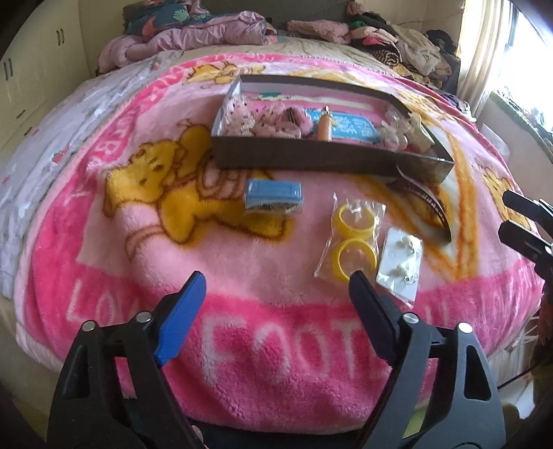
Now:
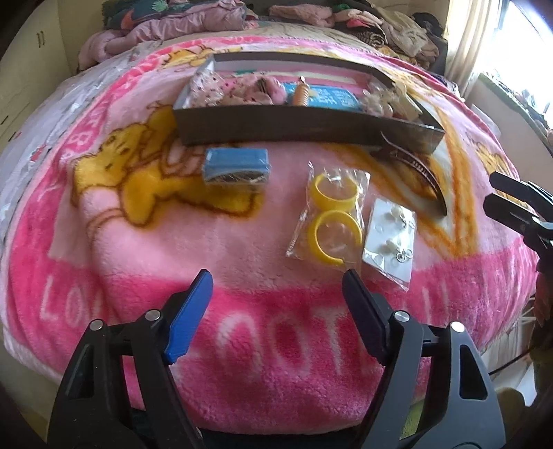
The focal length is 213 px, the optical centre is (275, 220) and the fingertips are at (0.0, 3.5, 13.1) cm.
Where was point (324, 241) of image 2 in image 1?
[344, 265]
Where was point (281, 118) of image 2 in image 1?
[309, 151]
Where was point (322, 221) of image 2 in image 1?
[344, 248]
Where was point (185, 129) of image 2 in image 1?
[221, 154]
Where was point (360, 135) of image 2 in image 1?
[378, 167]
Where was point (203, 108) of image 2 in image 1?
[240, 137]
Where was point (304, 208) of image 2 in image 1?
[329, 236]
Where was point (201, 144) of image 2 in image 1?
[235, 168]
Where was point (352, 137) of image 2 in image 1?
[370, 168]
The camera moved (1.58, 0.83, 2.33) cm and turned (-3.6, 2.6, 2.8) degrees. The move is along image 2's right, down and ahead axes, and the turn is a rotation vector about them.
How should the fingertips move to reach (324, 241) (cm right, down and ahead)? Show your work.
Match in image 1: (344, 265)
Lens distortion: too large to triangulate
Estimated depth ≈ 13.3 cm
Right of the camera = (x − centre x) × depth / focal length = (324 − 275) × 13.3 / 213 = 3.1 cm
Down from the camera = (y − centre y) × depth / focal length = (241 − 220) × 13.3 / 213 = 1.3 cm
From the fingertips = (right, down, depth) − fingertips = (3.1, 1.3, 13.3) − (0.0, 3.5, 13.1) = (3.1, -2.2, 0.2) cm
Between the fingers? no
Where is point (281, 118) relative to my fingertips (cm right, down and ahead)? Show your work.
Match in image 1: (309, 151)
Lens distortion: too large to triangulate
Estimated depth ≈ 17.0 cm
Right of the camera ≈ 0.5 cm
Down from the camera ≈ -8.8 cm
From the fingertips = (right, down, depth) − fingertips = (0.5, -8.8, 17.0) − (0.0, 3.5, 13.1) = (0.5, -12.3, 3.9) cm
Between the fingers? no
